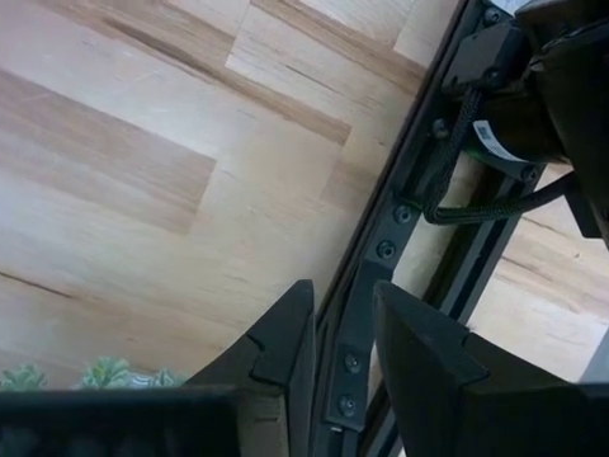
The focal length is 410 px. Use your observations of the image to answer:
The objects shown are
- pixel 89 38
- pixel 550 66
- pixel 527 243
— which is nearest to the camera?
pixel 550 66

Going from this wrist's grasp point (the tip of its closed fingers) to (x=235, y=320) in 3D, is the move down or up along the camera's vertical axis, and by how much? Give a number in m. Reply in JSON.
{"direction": "down", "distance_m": 0.033}

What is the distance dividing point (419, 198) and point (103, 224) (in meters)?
0.160

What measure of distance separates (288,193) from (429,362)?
0.521 ft

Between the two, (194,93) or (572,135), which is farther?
(194,93)

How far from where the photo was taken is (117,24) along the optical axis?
0.637 feet

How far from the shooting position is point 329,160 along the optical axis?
221 mm

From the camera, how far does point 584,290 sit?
0.260 m

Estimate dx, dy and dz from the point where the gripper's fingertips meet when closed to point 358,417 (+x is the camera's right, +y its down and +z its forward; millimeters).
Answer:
(11, 65, 73)

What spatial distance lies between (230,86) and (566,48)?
15.5 cm

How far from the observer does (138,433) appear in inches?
1.43

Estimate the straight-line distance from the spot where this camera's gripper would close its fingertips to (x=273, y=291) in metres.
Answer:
0.127

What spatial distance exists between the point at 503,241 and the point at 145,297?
195 millimetres

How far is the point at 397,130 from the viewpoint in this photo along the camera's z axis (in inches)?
8.76

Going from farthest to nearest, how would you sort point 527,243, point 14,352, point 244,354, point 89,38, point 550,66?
point 527,243, point 14,352, point 89,38, point 550,66, point 244,354

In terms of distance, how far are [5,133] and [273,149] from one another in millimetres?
127

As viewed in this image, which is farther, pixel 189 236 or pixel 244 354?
pixel 189 236

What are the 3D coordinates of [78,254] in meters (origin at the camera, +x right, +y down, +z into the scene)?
(-0.116, 0.013, 0.213)

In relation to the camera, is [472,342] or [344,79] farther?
[344,79]

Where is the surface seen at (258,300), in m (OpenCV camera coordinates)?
(-0.026, 0.040, 0.231)

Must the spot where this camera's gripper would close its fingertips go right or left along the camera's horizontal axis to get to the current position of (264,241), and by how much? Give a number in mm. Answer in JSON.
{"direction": "left", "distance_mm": 34}

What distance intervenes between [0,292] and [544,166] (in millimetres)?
289

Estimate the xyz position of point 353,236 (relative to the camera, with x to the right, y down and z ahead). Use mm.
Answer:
(27, 5, 229)

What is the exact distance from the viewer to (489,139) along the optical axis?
175 mm

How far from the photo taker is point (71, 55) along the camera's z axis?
194 millimetres

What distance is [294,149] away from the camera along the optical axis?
21.7 cm

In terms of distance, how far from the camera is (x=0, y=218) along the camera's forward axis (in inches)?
8.07
